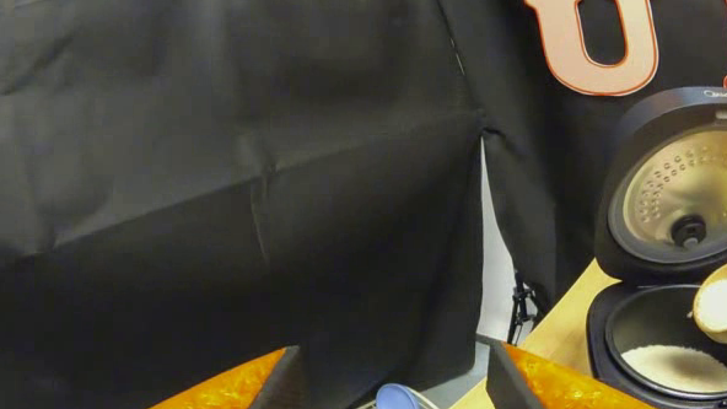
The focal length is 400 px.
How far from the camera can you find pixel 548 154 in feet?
3.128

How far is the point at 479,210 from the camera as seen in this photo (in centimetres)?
109.0

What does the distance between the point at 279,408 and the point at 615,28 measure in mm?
909

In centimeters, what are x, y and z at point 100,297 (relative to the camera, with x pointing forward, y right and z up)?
(47.3, -39.4, -16.0)

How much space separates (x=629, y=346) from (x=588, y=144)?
60.5 centimetres

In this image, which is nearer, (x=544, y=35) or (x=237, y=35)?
(x=237, y=35)

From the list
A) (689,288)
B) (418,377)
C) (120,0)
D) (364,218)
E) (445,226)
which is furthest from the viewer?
(418,377)

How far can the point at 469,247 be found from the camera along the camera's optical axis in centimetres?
112.2

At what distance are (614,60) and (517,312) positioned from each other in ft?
3.086

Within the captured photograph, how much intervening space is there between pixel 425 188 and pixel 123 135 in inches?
25.30

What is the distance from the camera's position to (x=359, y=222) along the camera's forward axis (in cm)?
76.5

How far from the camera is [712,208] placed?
0.973 feet

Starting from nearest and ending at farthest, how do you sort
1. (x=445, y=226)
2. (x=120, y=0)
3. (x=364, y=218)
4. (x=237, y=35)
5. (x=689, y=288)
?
(x=689, y=288) → (x=120, y=0) → (x=237, y=35) → (x=364, y=218) → (x=445, y=226)

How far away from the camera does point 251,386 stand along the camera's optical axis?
0.381ft

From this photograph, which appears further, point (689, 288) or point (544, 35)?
point (544, 35)

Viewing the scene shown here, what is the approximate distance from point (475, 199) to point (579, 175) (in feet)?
0.999

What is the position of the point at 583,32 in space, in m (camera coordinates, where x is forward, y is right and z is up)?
(0.693, 0.486, 0.434)

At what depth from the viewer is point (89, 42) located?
0.423 m

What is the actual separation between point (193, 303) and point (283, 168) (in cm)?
29.3

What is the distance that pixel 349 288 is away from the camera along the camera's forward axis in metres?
0.818

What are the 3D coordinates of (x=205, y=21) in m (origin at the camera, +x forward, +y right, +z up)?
(0.541, -0.265, 0.335)

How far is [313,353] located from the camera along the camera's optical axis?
0.819 m
